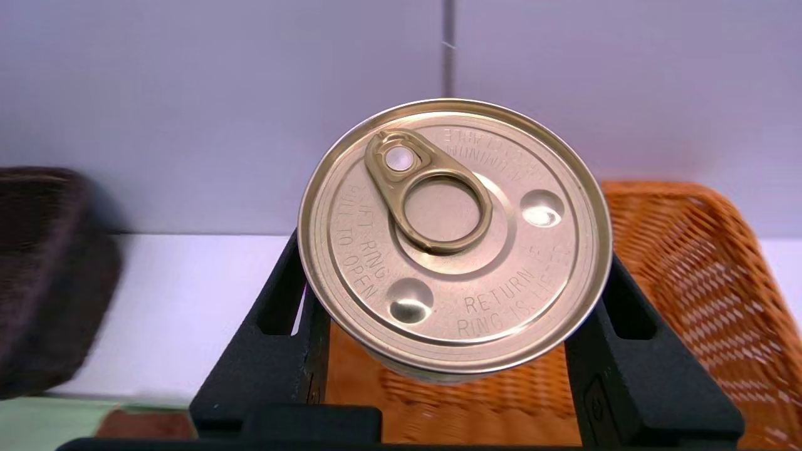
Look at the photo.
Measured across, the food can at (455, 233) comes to 6.9 cm.
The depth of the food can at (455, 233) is 8.8 cm.
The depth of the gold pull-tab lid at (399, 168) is 9.5 cm.
